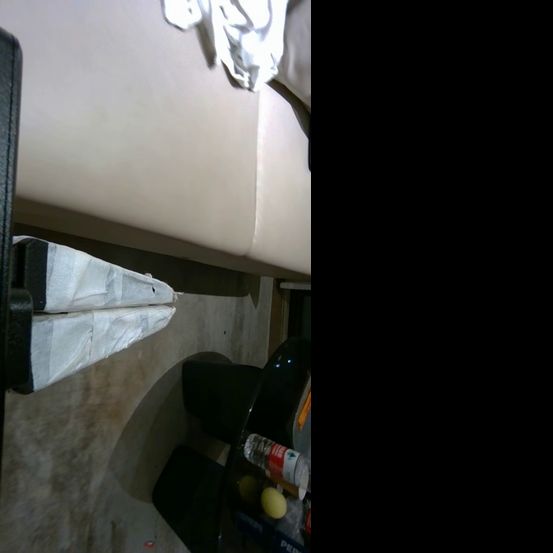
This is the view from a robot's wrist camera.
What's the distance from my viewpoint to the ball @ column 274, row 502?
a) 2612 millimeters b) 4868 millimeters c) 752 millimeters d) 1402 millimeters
c
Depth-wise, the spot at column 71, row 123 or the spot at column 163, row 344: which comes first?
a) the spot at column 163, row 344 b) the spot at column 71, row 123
b
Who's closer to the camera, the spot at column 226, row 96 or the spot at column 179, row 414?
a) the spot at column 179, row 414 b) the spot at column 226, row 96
b
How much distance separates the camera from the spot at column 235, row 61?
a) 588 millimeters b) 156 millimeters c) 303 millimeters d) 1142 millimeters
a
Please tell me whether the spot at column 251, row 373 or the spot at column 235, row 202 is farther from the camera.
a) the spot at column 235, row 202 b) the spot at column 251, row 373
b
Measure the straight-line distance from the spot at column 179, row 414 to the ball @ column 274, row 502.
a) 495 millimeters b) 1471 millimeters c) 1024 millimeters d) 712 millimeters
a
